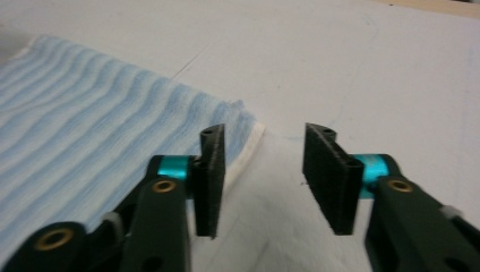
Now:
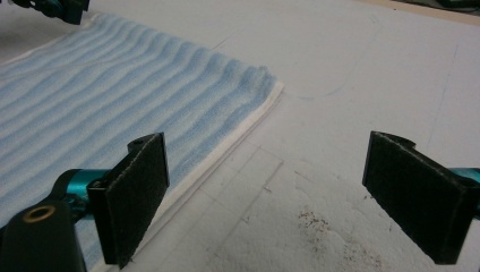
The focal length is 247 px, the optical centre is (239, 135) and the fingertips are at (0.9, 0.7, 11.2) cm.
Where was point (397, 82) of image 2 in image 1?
[404, 106]
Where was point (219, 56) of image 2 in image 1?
[181, 89]
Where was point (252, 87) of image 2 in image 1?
[224, 131]
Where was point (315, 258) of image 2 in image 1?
out of view
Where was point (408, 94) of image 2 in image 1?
[419, 124]
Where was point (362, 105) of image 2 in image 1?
[365, 146]
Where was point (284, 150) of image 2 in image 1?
[269, 221]
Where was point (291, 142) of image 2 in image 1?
[278, 210]
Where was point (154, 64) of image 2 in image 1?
[103, 103]
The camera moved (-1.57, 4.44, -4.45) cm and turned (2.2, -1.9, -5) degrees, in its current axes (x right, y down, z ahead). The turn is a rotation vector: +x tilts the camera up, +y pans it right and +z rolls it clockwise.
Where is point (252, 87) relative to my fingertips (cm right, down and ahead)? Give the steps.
Same point in image 1: (224, 131)
Lens distortion: small
Corrected for the turn = (224, 131) rotated by (-2.2, 1.9, 5) degrees = (232, 140)
Disparity in y = 140 - 87 = 53 px
Pixels from centre = 140 - 135 = 5 px
Depth = (focal length * move down - pixels from centre * move ahead) / disparity = (247 * 4.44 - 5 * (-4.45)) / 53 = (1096.68 - (-22.25)) / 53 = 1118.93 / 53 = 21.1 cm
Right of the camera = (x - centre x) * depth / focal length = (252 - 239) * 21.1 / 247 = 1.1 cm
Down from the camera = (y - centre y) * depth / focal length = (87 - 135) * 21.1 / 247 = -4.1 cm
From the fingertips = (right, down, depth) - fingertips = (1.1, -4.1, 21.1) - (0.9, 0.7, 11.2) = (0.2, -4.8, 9.9) cm
Between the fingers? no
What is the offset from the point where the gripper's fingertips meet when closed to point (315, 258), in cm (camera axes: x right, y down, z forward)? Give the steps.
Same point in image 1: out of view, so can't triangulate
Depth ≈ 12.7 cm
Right of the camera = (x - centre x) * depth / focal length = (315 - 239) * 12.7 / 247 = 3.9 cm
Down from the camera = (y - centre y) * depth / focal length = (258 - 135) * 12.7 / 247 = 6.3 cm
From the fingertips = (right, down, depth) - fingertips = (3.9, 6.3, 12.7) - (0.9, 0.7, 11.2) = (3.0, 5.6, 1.5) cm
Between the fingers? no
